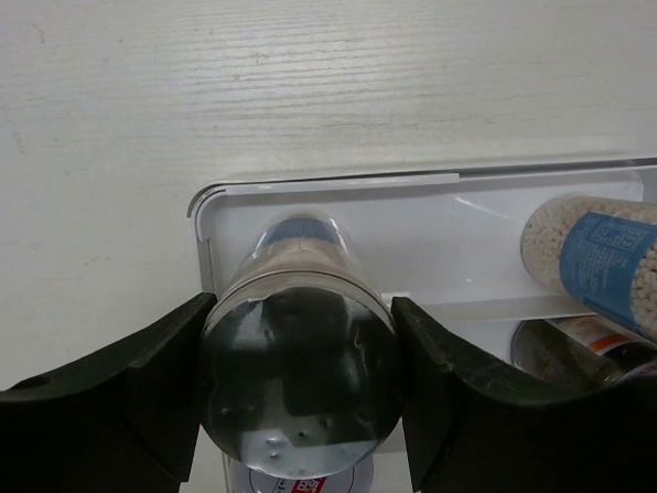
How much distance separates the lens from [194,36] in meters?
0.24

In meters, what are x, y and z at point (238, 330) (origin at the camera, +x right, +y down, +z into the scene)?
(-0.023, 0.021, 0.108)

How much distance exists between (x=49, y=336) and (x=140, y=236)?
0.09 m

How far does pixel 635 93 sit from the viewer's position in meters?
0.26

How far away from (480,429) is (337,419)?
0.171 ft

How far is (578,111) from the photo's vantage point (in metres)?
0.26

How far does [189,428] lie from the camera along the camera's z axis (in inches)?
4.59

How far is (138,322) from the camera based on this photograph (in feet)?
0.89

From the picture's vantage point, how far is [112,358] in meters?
0.09

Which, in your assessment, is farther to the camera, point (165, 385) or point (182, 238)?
point (182, 238)

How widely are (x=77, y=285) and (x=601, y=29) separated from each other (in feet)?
1.13

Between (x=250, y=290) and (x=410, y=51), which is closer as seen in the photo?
(x=250, y=290)

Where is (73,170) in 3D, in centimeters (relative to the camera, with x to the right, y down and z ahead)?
(-15.0, -4.5, 25.1)

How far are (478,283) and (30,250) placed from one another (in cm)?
27.7

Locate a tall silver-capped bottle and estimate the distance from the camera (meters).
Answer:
[299,368], 0.108 meters

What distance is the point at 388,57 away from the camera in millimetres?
248

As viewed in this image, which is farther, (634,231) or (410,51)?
(410,51)

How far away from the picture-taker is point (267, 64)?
9.65 inches
